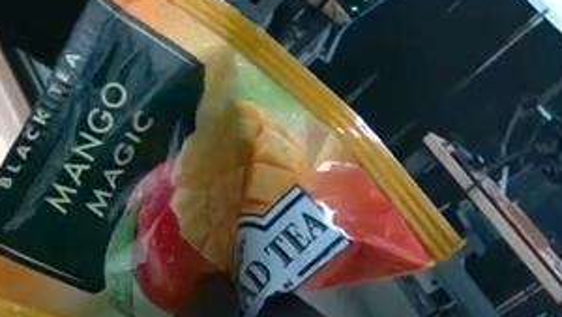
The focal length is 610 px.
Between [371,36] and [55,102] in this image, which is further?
[371,36]

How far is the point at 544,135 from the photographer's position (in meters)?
3.604

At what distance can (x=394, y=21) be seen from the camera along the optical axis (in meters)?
4.485

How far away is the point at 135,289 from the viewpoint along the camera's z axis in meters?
0.109

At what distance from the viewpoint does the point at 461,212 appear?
9.631 feet

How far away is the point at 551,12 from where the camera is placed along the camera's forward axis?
4103 mm

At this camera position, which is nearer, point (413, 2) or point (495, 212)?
point (495, 212)

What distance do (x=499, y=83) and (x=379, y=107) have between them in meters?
0.789

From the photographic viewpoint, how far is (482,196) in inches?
106.84

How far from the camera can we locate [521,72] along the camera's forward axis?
4.133 metres

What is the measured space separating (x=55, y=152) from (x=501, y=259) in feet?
9.551

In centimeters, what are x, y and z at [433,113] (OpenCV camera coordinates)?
(101.2, -29.5, 435.6)

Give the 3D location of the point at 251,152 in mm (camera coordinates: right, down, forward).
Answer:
(-5, -1, 105)

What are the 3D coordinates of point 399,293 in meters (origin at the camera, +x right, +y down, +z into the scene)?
(0.598, 0.696, 3.202)

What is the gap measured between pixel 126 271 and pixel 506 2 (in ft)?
14.614

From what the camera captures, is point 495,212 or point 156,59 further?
point 495,212

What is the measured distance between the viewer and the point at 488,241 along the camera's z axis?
2.860m

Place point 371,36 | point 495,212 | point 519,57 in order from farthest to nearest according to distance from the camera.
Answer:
1. point 371,36
2. point 519,57
3. point 495,212

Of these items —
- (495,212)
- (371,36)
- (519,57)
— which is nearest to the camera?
(495,212)

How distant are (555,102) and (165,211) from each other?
167.66 inches

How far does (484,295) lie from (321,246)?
2.796 metres

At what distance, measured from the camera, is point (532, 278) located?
2.662 meters

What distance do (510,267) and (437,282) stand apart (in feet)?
1.007
